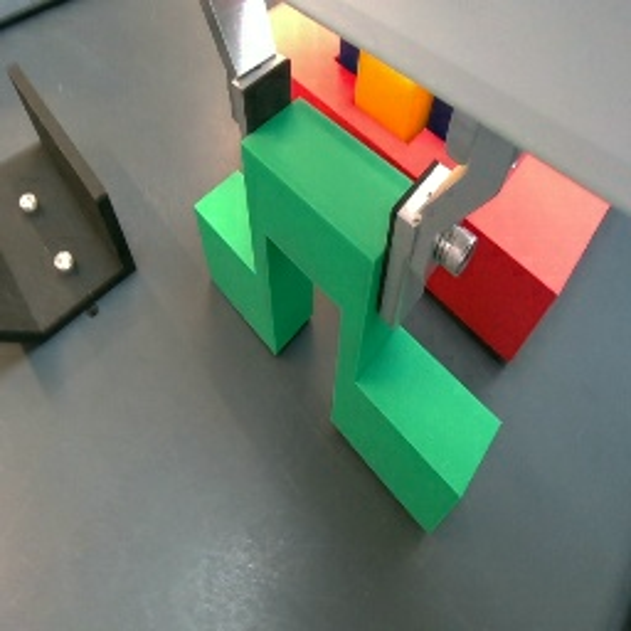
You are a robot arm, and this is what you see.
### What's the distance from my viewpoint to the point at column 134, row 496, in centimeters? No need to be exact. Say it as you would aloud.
eighteen centimetres

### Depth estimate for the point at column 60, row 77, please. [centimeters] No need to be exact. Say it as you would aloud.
thirty-two centimetres

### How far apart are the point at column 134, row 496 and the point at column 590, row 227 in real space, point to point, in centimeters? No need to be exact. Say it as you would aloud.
twenty-four centimetres

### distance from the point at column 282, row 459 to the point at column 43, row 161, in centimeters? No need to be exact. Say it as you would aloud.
twenty-three centimetres

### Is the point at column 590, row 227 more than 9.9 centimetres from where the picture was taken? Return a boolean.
true

